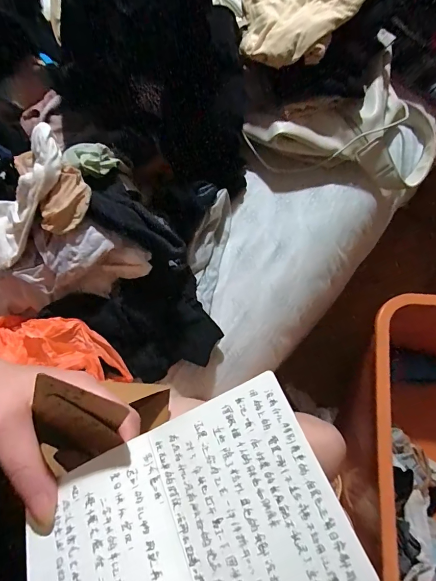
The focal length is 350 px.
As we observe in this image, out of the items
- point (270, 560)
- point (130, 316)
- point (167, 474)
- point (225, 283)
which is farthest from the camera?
point (225, 283)

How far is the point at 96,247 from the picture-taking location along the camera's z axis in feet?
1.283

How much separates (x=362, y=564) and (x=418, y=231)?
1.061 metres

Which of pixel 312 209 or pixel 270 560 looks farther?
pixel 312 209

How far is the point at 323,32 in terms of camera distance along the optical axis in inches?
17.63

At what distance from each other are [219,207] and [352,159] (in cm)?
21.9

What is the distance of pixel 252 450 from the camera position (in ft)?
0.672

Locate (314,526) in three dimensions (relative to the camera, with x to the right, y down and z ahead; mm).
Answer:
(50, 123, 186)

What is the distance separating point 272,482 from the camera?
0.197 meters

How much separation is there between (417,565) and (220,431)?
79.4 centimetres

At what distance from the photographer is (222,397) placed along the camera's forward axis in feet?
0.718

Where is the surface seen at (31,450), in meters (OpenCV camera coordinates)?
(-0.111, 0.095, 0.214)

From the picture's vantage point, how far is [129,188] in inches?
17.15

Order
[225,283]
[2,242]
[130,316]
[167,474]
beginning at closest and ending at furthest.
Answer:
[167,474], [2,242], [130,316], [225,283]

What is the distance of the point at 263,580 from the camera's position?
18.1cm

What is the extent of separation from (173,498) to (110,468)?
0.137 feet

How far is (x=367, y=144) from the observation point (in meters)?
0.514

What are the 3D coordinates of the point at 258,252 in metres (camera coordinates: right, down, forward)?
(0.060, -0.056, 0.522)

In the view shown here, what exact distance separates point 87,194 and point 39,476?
27.3cm

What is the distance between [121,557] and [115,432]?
6.3 centimetres

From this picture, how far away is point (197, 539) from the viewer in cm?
19.3

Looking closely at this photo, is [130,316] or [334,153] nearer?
[130,316]

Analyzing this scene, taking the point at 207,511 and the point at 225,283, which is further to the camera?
the point at 225,283
